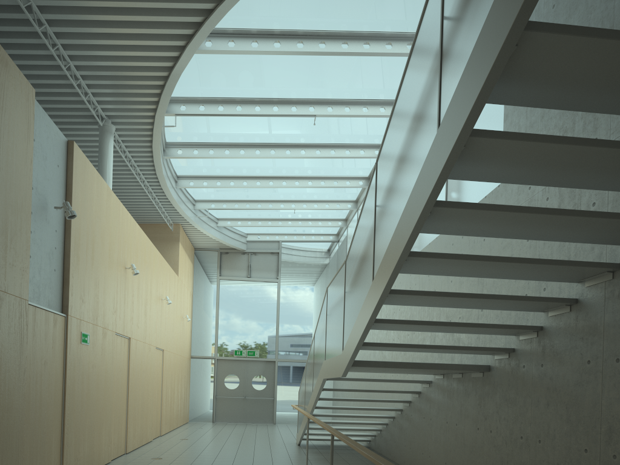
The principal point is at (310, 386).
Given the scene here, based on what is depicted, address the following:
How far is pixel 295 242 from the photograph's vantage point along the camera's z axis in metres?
17.1

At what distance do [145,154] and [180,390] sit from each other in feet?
22.9

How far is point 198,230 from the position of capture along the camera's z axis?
47.9 ft

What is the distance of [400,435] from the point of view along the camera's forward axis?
8.80 meters

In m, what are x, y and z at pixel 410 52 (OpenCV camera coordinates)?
(0.62, -2.06, 3.18)

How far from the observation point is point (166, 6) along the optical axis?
5.49m

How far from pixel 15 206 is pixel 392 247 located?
3.58 meters

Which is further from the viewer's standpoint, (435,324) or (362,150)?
(362,150)

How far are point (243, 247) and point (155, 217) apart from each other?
12.9 ft

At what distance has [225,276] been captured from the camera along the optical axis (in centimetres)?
1691

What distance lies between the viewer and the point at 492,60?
197 centimetres

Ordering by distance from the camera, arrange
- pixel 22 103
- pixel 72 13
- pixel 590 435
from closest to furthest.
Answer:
pixel 590 435, pixel 22 103, pixel 72 13

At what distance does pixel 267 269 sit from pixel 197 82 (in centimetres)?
923

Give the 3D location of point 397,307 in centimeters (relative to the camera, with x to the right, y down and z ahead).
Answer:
(158, -142, 928)

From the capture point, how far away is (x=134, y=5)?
5.45m

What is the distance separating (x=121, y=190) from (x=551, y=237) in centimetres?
1008

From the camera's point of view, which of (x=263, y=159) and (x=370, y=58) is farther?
(x=263, y=159)

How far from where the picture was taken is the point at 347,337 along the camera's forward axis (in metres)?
5.25

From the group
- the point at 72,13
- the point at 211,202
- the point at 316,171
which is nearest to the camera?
the point at 72,13

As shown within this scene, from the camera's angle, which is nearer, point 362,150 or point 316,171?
point 362,150

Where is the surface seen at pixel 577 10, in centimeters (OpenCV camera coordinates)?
(212, -298, 408)

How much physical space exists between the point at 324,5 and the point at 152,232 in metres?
8.68

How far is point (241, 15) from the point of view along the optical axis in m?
6.38
